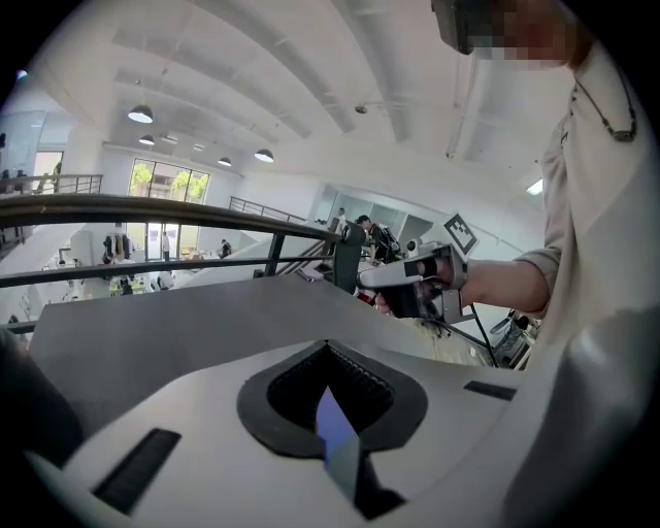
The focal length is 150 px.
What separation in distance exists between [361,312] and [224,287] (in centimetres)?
61.3

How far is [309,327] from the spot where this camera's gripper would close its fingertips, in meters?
0.440

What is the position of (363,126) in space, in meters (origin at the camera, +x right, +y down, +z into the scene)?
(0.917, -3.522, 3.137)

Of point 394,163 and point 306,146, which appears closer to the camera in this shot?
point 394,163

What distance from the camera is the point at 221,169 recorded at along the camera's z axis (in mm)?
5596

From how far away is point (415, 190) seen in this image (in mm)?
3103

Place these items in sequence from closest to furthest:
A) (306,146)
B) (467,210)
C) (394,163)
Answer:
(467,210) < (394,163) < (306,146)

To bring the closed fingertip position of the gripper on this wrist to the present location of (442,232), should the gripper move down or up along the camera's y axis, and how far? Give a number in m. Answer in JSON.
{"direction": "up", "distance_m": 0.098}

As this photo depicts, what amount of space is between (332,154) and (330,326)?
491.2 cm

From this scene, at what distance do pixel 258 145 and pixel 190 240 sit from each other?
544.4cm

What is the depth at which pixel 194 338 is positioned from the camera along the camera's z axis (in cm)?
29.0

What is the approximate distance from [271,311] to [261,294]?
11.2 cm

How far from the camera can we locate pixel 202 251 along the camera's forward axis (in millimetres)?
6483

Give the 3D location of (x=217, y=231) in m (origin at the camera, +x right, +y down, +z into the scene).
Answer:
(-5.344, -1.595, 6.539)

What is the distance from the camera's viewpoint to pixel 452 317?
0.567 feet

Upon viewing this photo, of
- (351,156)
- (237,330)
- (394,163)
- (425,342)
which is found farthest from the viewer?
(351,156)

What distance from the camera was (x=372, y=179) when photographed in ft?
11.739

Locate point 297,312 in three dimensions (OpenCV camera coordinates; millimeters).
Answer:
(-113, 184, 565)

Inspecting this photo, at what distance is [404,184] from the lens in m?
3.201

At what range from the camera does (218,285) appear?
53.0 cm

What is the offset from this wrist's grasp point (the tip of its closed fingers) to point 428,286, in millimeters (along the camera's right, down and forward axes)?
(138, -22, 91)

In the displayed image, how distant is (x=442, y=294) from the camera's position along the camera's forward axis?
0.594 ft

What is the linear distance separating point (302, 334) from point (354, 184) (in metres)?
4.200

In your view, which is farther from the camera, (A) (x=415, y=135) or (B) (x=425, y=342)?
(A) (x=415, y=135)

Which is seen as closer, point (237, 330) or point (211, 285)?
point (237, 330)

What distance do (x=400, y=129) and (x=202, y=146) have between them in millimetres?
6666

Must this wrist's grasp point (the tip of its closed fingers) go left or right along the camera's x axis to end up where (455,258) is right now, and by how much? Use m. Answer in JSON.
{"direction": "right", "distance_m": 0.161}
